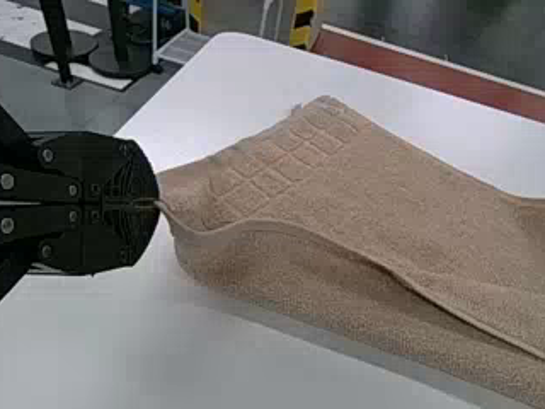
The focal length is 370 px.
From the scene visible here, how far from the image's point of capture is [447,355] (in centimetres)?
23.7

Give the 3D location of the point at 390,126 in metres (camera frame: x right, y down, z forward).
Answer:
(0.140, -0.092, 0.432)

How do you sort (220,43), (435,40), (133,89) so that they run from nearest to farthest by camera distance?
(220,43) → (133,89) → (435,40)

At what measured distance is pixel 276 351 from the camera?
0.23 metres

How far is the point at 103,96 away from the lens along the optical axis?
1758 mm

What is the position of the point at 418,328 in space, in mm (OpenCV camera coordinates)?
(99, 84, 247)

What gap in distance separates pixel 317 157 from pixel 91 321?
0.23 meters

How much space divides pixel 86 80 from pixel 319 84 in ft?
5.65

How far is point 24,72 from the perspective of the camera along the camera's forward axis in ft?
5.86

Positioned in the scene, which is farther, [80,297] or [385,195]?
[385,195]

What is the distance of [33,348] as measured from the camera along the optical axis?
0.688ft

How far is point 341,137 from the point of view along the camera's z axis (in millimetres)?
387

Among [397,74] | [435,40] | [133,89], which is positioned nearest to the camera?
[133,89]

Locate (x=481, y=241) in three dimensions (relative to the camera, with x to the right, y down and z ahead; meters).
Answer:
(0.186, 0.033, 0.321)

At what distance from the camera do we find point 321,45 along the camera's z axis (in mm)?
2618

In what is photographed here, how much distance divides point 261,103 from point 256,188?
14.5 centimetres

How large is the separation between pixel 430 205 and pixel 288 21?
1947mm

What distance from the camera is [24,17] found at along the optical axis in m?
2.15

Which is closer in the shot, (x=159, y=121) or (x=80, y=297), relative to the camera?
(x=80, y=297)

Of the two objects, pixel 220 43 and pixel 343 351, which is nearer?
pixel 343 351

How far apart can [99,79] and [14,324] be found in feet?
6.28

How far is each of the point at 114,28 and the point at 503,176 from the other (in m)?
1.95

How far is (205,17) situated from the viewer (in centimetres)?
213.0
